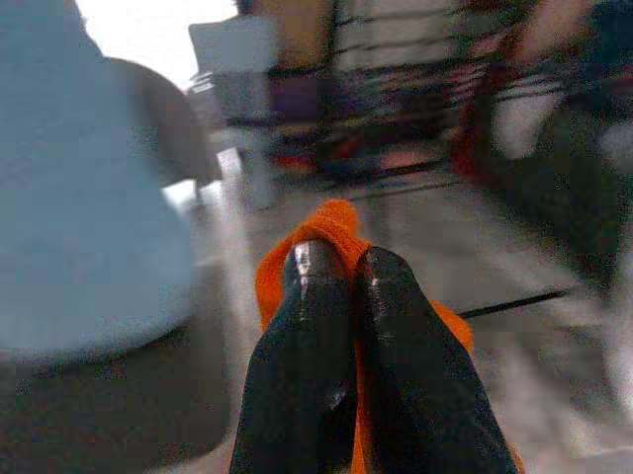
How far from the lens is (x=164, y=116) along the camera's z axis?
0.552 metres

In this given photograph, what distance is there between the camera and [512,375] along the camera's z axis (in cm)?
91.4

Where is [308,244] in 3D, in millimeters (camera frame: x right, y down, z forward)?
(-3, 2, 86)

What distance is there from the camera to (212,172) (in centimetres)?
57.1

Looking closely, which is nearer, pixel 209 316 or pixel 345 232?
pixel 345 232

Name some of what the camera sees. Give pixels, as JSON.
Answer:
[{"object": "orange garment", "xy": [336, 218]}]

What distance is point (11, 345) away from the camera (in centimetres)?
46.0

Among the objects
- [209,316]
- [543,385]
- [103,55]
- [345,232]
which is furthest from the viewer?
[543,385]

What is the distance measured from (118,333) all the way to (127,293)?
0.167 feet

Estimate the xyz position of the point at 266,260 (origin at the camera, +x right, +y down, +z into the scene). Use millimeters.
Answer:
(-16, 7, 122)

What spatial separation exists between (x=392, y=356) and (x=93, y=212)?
19.96 inches

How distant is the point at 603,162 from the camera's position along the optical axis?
3.255 feet

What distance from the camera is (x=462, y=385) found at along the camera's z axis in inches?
2.29

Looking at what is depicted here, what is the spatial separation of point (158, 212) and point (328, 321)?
49.1cm

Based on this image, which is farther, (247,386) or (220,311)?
(220,311)

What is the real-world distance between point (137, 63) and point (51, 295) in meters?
0.321

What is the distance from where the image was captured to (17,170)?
0.450 metres

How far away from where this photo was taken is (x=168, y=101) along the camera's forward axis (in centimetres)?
55.1
